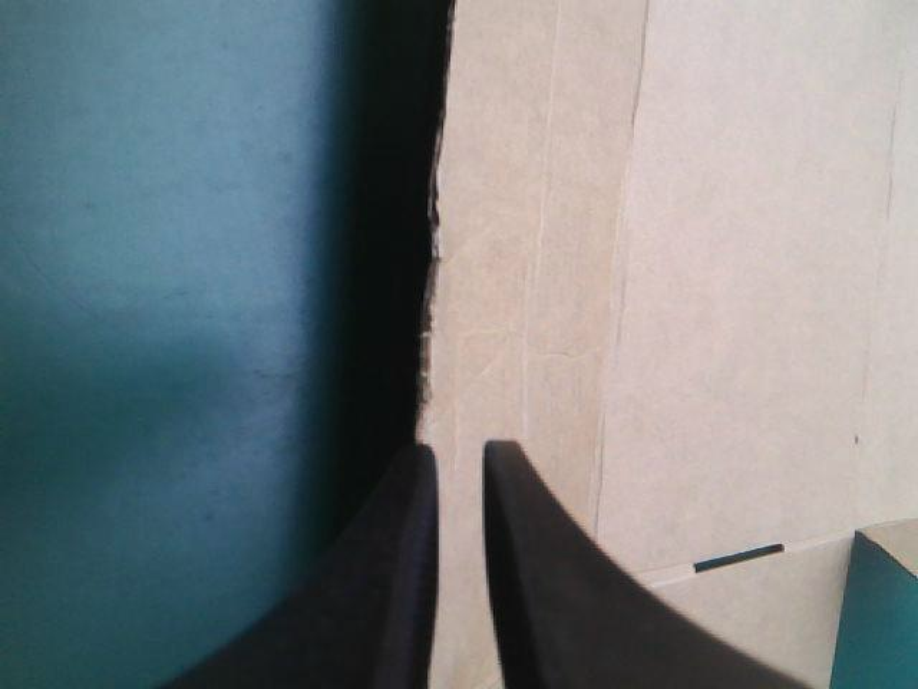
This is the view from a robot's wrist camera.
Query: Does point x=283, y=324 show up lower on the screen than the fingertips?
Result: No.
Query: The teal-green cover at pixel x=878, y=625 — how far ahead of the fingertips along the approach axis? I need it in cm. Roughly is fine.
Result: 15 cm in the pointing direction.
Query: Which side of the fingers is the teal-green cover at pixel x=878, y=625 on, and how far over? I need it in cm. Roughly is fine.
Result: Approximately 19 cm right.
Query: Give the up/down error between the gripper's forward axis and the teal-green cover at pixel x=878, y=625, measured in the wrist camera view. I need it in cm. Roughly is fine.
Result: Should be 18 cm down.
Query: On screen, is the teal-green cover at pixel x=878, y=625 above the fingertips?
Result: No.
